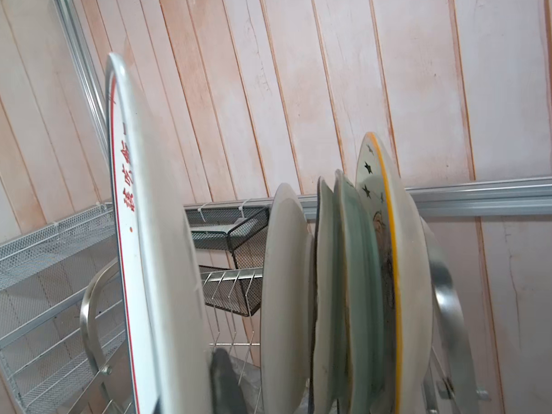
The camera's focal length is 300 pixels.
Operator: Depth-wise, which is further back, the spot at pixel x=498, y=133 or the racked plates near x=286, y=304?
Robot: the spot at pixel x=498, y=133
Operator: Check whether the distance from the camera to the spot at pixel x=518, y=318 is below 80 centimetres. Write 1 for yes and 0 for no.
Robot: 1
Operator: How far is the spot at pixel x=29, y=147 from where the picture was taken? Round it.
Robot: 0.59 metres
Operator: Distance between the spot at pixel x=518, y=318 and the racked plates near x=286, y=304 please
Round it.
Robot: 0.38 metres
